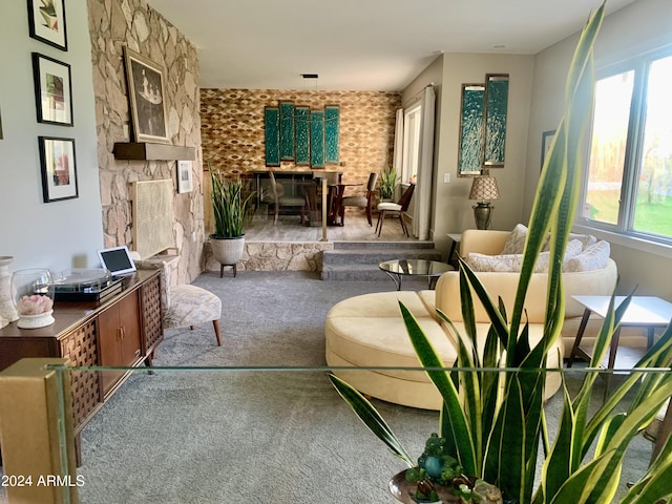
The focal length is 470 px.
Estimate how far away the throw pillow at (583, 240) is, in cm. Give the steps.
Opposite edges: (569, 238), (597, 241)
Real size ≈ 22.0 cm
Apparent size = sqrt((597 - 569)^2 + (241 - 238)^2) = 28 px
Depth = focal length * real size / apparent size = 470 * 22.0 / 28 = 369.3 cm
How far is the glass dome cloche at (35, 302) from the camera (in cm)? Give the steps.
Opposite edges: (32, 268), (32, 329)
Real size ≈ 27.4 cm
Apparent size = 329 - 268 = 61 px
Depth = focal length * real size / apparent size = 470 * 27.4 / 61 = 211.1 cm
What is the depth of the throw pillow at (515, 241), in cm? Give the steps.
Opposite edges: (521, 223), (508, 254)
Real size ≈ 30.9 cm
Apparent size = sqrt((521 - 508)^2 + (254 - 223)^2) = 34 px
Depth = focal length * real size / apparent size = 470 * 30.9 / 34 = 427.1 cm
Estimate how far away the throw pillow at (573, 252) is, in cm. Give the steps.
Opposite edges: (572, 239), (565, 263)
Real size ≈ 18.1 cm
Apparent size = sqrt((572 - 565)^2 + (263 - 239)^2) = 25 px
Depth = focal length * real size / apparent size = 470 * 18.1 / 25 = 340.3 cm
